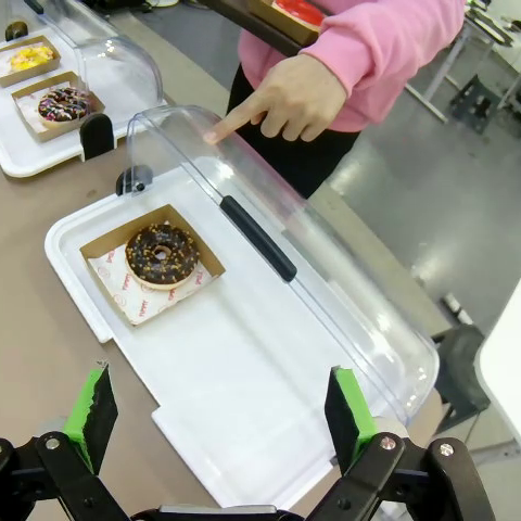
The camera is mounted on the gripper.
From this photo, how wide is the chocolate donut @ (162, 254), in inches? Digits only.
3.6

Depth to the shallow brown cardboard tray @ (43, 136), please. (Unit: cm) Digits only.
57.6

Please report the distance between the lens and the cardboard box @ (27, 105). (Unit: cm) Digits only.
62.0

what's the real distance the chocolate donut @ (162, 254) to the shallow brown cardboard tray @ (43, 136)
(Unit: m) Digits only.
0.295

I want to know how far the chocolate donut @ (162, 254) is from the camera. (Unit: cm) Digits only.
51.1

